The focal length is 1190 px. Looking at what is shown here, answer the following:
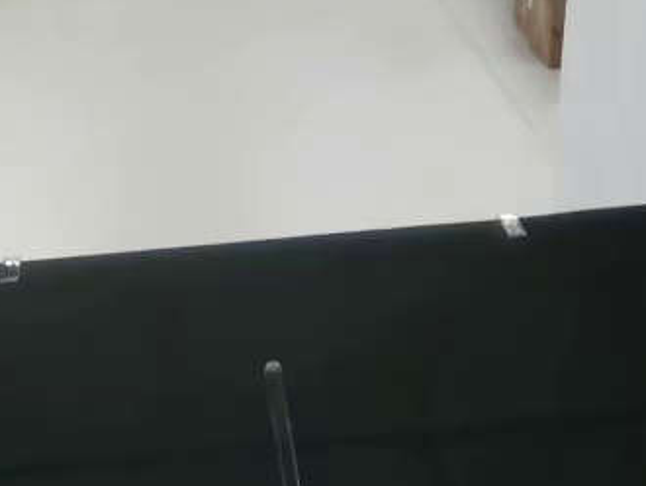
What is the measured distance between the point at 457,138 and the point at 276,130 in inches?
18.36

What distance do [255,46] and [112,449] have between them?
114.71 inches

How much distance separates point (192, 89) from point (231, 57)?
258mm

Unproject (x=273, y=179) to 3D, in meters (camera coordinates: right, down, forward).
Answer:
(-0.121, -0.154, 2.899)

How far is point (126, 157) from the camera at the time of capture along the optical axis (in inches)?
119.31

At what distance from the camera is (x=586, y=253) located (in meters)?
1.150

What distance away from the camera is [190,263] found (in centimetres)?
115.2

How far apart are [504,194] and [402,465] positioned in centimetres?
198.0

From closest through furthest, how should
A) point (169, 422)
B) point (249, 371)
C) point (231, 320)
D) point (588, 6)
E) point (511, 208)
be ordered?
1. point (169, 422)
2. point (249, 371)
3. point (231, 320)
4. point (588, 6)
5. point (511, 208)

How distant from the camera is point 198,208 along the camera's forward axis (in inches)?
109.24

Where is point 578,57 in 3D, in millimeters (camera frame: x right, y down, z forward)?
(366, -265, 1769)

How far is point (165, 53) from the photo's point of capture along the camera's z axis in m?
3.662

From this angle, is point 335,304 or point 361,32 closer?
point 335,304

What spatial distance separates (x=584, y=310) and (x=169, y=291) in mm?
376

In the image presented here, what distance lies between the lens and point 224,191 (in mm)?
2852

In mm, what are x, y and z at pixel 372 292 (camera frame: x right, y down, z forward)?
(46, 46, 1096)

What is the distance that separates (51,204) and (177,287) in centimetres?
176.7

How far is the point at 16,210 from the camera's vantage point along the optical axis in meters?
2.789

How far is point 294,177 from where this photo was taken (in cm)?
290.7

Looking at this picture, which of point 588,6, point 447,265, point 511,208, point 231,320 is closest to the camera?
point 231,320

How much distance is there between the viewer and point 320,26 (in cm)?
383.8

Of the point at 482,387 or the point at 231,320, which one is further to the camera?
the point at 231,320

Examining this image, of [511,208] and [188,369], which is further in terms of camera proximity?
[511,208]
